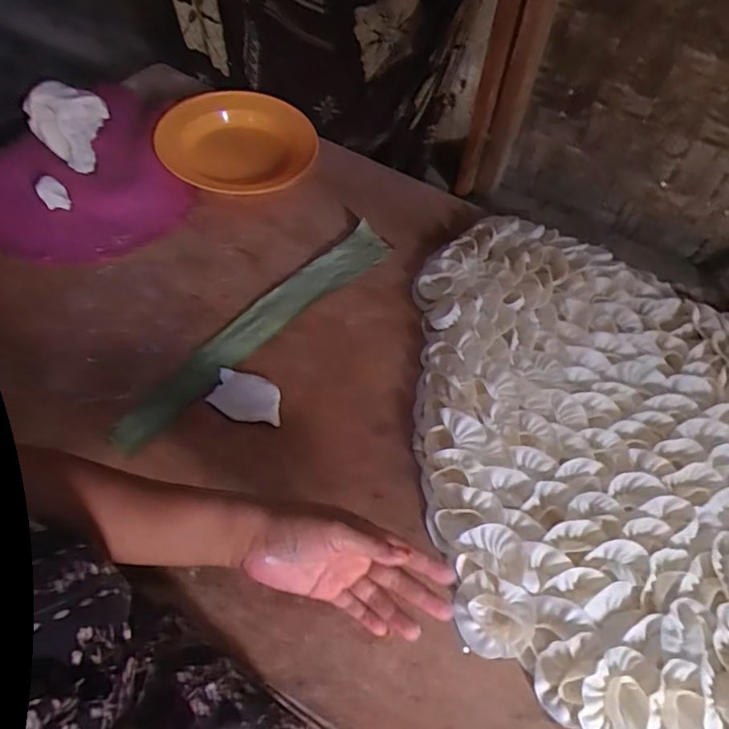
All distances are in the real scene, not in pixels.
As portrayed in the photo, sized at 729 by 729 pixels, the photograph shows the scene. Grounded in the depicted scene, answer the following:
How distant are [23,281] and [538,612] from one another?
0.67 m

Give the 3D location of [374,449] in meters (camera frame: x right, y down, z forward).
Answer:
(0.011, 0.090, 0.607)

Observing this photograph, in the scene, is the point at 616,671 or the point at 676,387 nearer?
the point at 616,671

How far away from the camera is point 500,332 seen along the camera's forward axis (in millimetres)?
663

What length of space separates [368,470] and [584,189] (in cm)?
62.9

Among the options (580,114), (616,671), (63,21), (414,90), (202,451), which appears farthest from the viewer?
(63,21)

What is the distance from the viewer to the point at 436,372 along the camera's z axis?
0.65 metres

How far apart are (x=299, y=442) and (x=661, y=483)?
0.37 meters

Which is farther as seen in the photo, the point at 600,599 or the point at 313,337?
the point at 313,337

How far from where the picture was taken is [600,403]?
0.62 m

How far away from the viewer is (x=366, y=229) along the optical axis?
0.77 metres

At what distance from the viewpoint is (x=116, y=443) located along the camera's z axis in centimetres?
59.1

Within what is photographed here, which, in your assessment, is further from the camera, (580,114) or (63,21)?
(63,21)

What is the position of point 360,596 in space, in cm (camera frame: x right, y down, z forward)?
(-0.4, 18.7, 46.0)

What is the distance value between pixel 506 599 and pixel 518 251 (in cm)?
43.1

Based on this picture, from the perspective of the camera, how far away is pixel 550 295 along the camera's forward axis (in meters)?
0.70

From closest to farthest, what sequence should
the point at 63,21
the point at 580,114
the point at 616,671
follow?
the point at 616,671
the point at 580,114
the point at 63,21

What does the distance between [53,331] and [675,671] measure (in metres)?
0.70

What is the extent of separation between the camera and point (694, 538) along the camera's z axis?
1.806 feet

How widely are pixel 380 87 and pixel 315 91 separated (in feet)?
0.34

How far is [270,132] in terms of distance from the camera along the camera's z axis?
0.87 metres

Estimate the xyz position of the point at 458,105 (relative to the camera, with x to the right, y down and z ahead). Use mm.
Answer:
(148, -405, 894)

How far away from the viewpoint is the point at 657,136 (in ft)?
2.70
